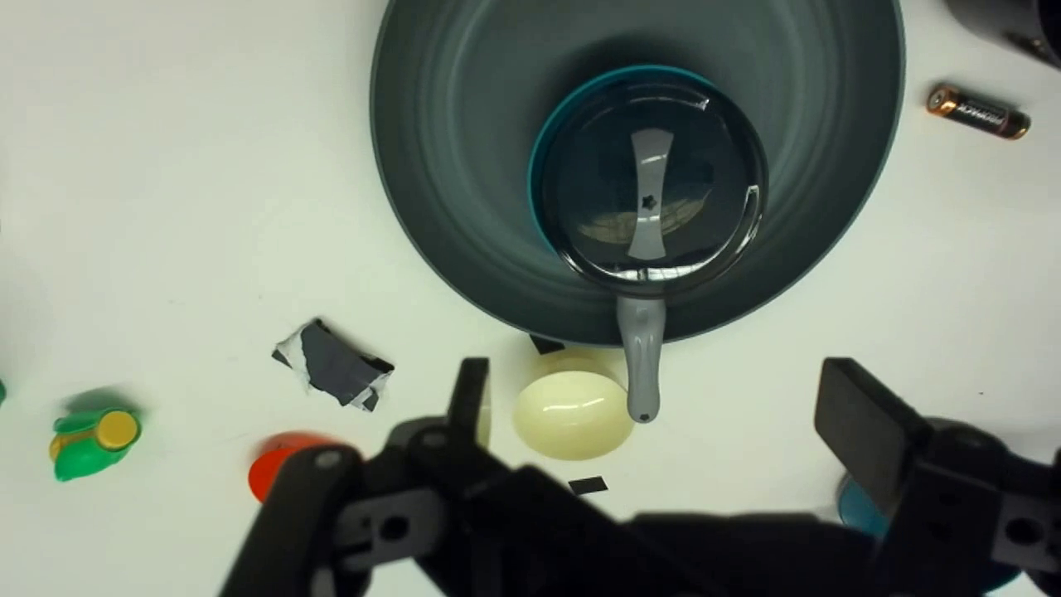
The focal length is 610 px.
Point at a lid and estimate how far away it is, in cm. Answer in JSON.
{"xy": [593, 182], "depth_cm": 29.9}
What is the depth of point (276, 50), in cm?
31.1
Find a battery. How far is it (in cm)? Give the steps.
Position in the image: (979, 112)
Edges: (928, 94), (1028, 128)
Size in pixels = √((1028 - 928)² + (128 - 94)²) = 106 px
Physical size ≈ 5.0 cm
Distance from the camera = focal length · physical size / size in pixels = 610 · 5.0 / 106 = 28.8 cm
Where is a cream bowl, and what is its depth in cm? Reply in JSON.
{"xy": [572, 419], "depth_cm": 40.8}
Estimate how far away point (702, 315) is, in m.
0.365
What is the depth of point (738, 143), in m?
0.288
